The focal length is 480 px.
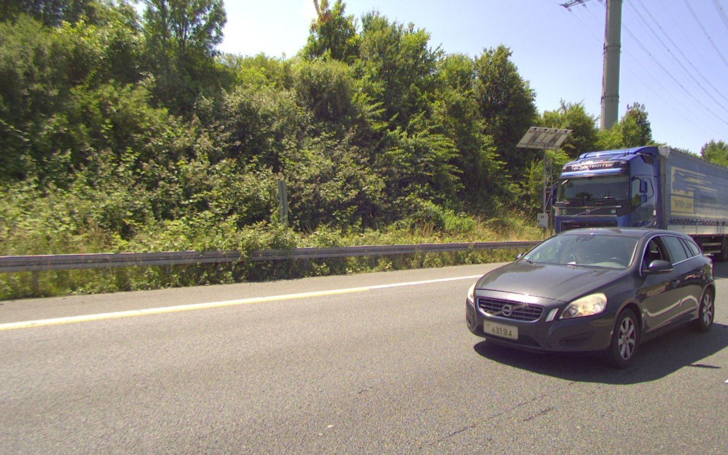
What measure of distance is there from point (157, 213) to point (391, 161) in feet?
37.6

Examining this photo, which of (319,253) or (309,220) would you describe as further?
(309,220)

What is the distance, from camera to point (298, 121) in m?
22.4

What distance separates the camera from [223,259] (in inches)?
494

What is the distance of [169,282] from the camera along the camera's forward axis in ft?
37.6

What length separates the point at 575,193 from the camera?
1639cm

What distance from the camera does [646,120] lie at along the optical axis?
60.9 metres

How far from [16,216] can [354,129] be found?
44.1 ft

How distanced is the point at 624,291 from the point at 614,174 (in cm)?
1103

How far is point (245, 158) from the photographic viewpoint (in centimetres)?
2008

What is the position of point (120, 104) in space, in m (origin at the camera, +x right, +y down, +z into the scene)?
(-8.11, -3.94, 16.12)

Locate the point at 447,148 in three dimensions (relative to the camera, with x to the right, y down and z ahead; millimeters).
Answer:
(4432, -4008, 25479)

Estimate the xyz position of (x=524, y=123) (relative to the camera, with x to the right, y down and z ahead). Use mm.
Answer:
(11319, -7065, 33876)

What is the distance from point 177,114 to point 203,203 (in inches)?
215

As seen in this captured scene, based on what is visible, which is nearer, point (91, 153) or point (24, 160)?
point (24, 160)

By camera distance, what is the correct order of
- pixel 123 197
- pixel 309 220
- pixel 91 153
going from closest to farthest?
1. pixel 123 197
2. pixel 91 153
3. pixel 309 220

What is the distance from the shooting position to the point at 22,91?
1469 centimetres

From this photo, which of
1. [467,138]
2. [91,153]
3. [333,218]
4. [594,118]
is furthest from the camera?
[594,118]

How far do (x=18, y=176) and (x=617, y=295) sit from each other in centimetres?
1582

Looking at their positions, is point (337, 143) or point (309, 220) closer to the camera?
point (309, 220)

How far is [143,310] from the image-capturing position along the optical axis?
816 centimetres

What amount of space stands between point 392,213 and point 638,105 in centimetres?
5487

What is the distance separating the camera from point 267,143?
19.1 meters
